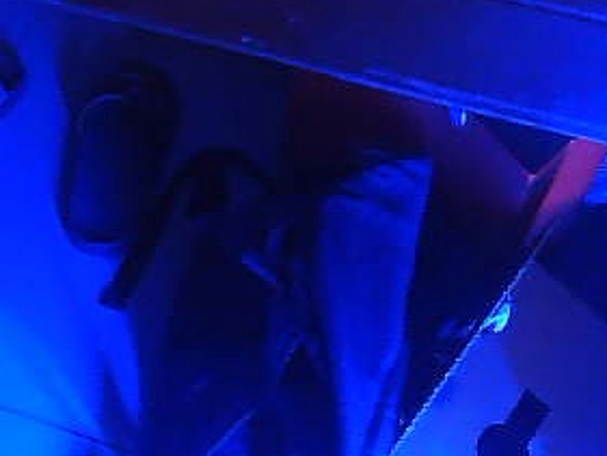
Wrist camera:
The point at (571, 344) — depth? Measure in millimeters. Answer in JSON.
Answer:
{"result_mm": 838}
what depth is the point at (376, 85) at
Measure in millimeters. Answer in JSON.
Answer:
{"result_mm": 284}
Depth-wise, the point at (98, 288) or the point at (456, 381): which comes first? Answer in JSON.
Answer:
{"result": "point at (456, 381)"}
